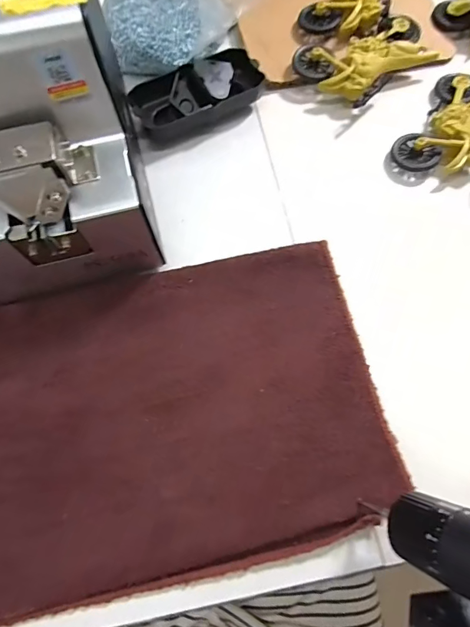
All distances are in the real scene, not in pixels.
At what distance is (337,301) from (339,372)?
50 mm

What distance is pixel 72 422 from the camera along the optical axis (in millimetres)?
252

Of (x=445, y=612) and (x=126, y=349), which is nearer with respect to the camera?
(x=445, y=612)

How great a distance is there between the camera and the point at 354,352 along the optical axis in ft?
0.860

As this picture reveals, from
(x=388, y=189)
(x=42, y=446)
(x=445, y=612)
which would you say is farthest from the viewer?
(x=388, y=189)

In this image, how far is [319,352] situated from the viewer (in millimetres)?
260

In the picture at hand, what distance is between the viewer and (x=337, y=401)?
25.1 centimetres

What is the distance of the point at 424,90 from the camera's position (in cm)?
34.6

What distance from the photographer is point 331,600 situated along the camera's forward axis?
1.123ft

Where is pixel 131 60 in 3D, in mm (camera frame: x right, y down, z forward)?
(-91, -222, 340)

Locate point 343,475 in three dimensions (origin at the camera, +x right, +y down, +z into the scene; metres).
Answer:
(0.066, 0.100, 0.238)

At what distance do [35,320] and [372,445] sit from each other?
24.3 cm

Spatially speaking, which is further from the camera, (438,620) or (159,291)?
(159,291)

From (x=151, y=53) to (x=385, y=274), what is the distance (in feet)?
0.901

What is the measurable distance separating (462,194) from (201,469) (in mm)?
290

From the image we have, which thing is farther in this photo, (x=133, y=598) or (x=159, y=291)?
(x=159, y=291)

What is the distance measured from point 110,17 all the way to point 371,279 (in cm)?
31.0

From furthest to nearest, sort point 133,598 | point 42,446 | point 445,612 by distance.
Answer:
point 42,446
point 133,598
point 445,612

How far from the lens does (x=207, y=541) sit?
227 millimetres

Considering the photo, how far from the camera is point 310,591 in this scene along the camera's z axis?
1.126ft

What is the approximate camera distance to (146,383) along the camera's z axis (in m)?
0.258

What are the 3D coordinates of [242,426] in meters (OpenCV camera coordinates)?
(0.005, 0.073, 0.249)

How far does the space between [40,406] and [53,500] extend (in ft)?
0.192
